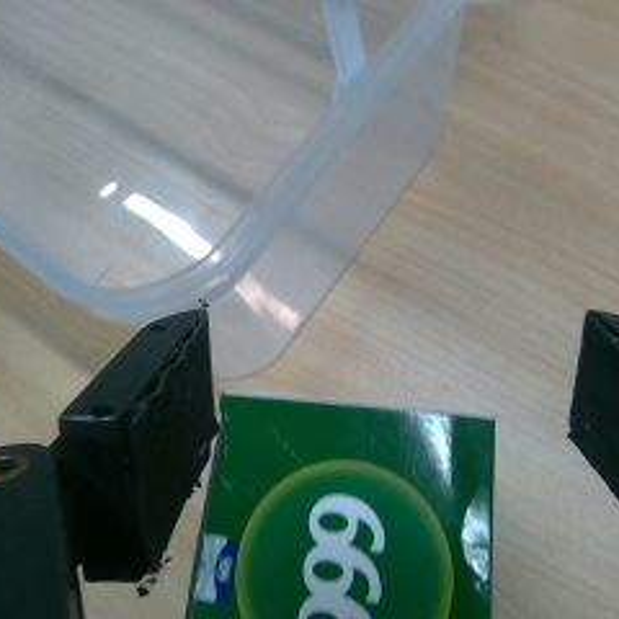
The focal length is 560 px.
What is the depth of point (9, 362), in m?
0.247
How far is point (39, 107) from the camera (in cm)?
29.8
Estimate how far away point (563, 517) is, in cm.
20.9
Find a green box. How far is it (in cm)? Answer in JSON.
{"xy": [346, 524], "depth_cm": 14.1}
